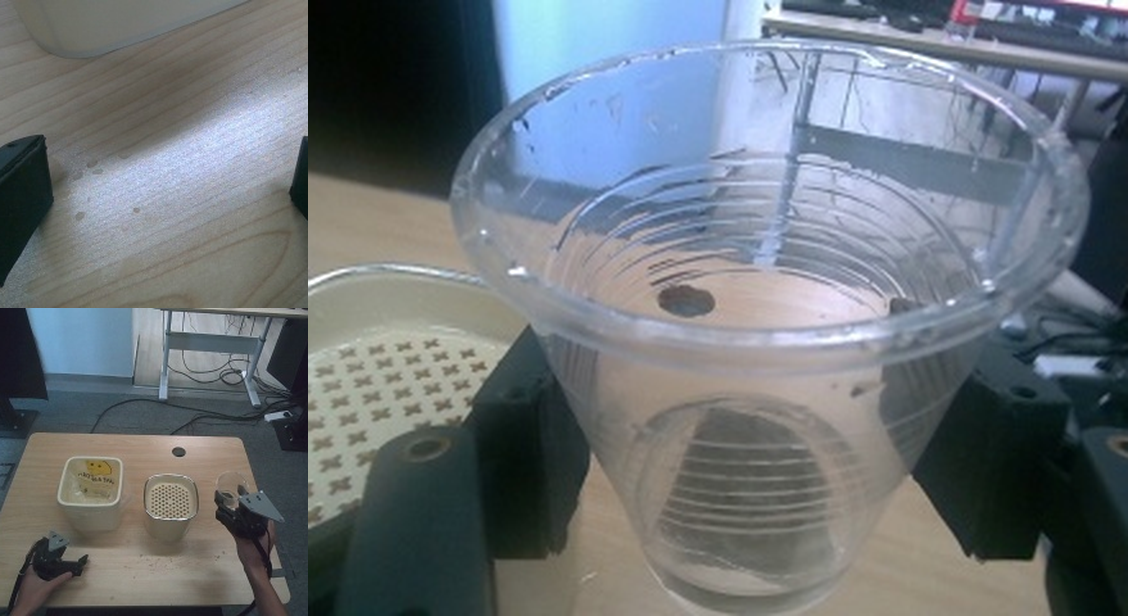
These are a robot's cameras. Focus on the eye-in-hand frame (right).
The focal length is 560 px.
Q: Tell me if the point at (x=316, y=363) is beyond 5in from the camera.
a: No
b: Yes
A: b
Q: Roughly how far is the point at (x=322, y=450) from the point at (x=316, y=363) in the actual scene?
a: 3.2in
b: 7.8in
c: 5.0in
d: 2.1in
A: d
Q: Which one is more in the foreground, the point at (x=383, y=435) or the point at (x=865, y=583)?
a: the point at (x=865, y=583)
b: the point at (x=383, y=435)
A: b
Q: what is distance of the point at (x=322, y=450) to the camera
a: 0.9in
b: 7.5in
c: 1.9in
d: 3.8in
A: b
Q: is the point at (x=826, y=27) more distant from the lens than the point at (x=322, y=342)
a: Yes
b: No
A: a
